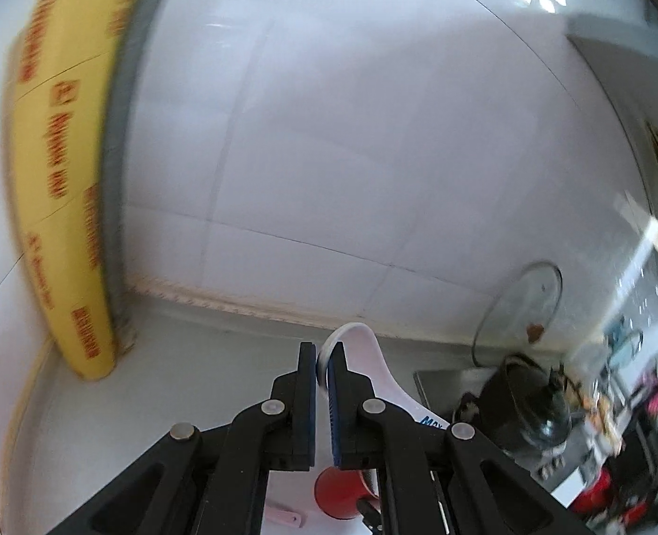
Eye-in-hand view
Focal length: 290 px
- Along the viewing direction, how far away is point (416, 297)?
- around 54.9 centimetres
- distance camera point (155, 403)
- around 31.4 centimetres
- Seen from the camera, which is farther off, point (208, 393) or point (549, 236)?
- point (549, 236)
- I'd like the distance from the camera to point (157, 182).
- around 34.6 centimetres
